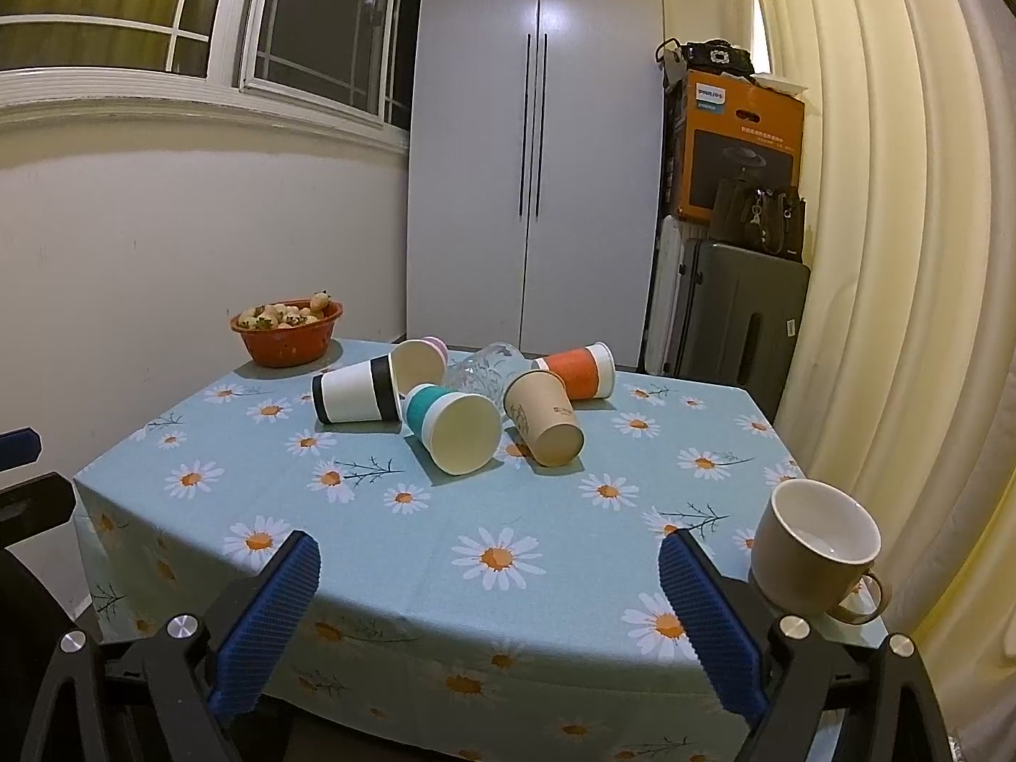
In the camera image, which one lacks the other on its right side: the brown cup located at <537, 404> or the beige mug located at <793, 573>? the beige mug
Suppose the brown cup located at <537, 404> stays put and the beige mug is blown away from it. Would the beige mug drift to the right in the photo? yes
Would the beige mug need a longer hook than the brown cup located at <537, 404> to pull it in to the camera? no
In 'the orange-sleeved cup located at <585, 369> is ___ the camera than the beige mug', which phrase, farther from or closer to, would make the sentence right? farther from
